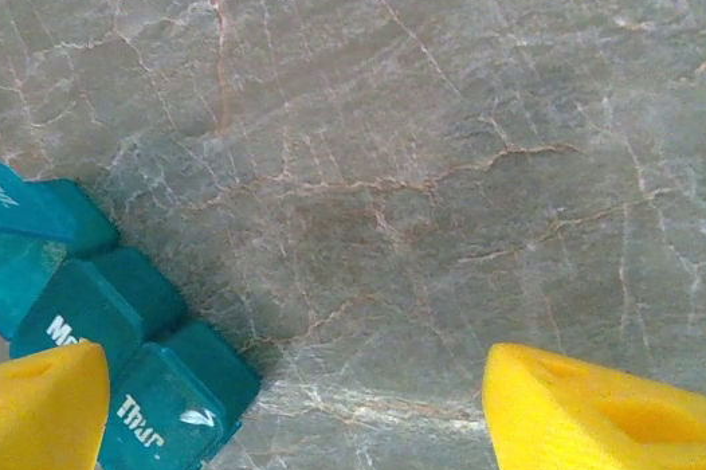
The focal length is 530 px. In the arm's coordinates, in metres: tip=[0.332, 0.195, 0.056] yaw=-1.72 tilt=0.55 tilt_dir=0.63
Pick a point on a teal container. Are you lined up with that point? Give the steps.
Teal container: pixel (183, 394)
Where the gripper would land: (356, 304)
Offset right in the picture ≈ -0.035 m
Offset up in the picture ≈ -0.018 m
Picture right, in the arm's axes = (cos(yaw), sin(yaw)) = (cos(-1.72), sin(-1.72)) = (-0.149, -0.989)
Picture up, in the arm's axes = (-sin(yaw), cos(yaw)) = (0.989, -0.149)
Move = offset right * picture right + offset up * picture up = -0.035 * (-0.149, -0.989) + (-0.018) * (0.989, -0.149) = (-0.013, 0.037) m
Goal = tip + move = (0.332, 0.195) + (-0.013, 0.037) = (0.319, 0.232) m
Distance to move = sqrt((-0.013)^2 + 0.037^2) = 0.039 m
Lined up (within 0.02 m)? 0.039 >= 0.02, so no
